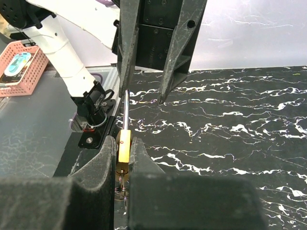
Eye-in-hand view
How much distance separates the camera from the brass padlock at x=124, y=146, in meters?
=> 0.124 meters
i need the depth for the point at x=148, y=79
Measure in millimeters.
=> 763 millimeters
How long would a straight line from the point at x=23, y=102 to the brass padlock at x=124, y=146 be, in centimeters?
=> 84.4 centimeters
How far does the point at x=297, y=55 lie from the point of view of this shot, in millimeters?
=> 722 millimeters
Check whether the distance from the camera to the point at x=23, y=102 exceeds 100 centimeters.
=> nope
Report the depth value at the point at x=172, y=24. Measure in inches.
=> 8.8 inches
